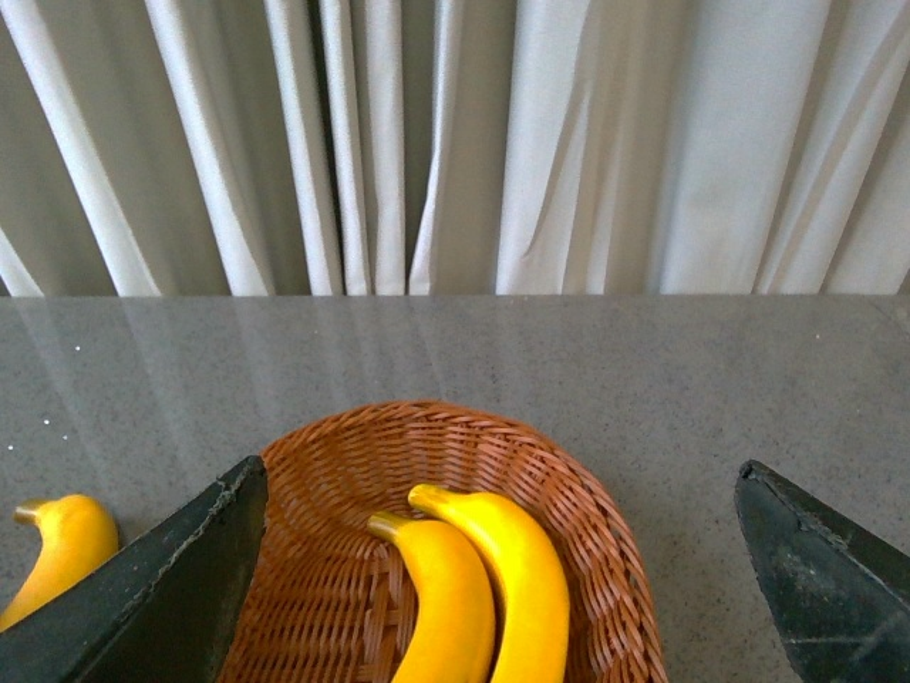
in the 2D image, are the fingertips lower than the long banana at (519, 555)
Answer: no
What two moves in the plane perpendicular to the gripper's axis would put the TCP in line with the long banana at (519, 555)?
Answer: 0.02 meters to the right, 0.16 meters down
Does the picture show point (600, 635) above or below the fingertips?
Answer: below
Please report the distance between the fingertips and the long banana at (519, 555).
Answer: roughly 0.21 meters
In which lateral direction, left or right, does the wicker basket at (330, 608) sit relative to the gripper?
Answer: left
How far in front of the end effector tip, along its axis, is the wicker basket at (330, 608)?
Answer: roughly 0.12 meters
